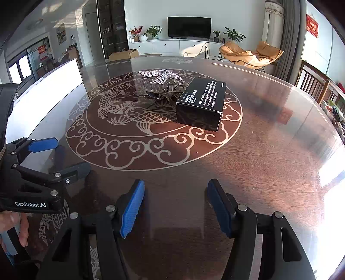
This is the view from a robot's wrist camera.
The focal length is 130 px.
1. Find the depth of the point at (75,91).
305 mm
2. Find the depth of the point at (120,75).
336 mm
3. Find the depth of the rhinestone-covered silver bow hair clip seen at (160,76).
179 mm
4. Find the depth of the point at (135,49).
2301 mm
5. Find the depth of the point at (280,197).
108 mm
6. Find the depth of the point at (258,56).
1306 mm
